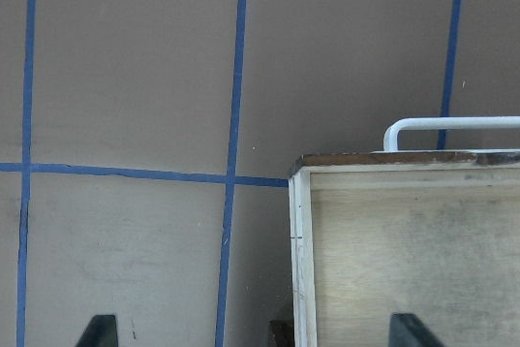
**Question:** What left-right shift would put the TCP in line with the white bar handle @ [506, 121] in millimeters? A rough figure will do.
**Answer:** 232 right

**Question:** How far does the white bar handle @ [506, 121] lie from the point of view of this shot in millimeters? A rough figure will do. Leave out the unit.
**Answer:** 393

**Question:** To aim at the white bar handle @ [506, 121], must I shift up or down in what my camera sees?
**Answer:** up

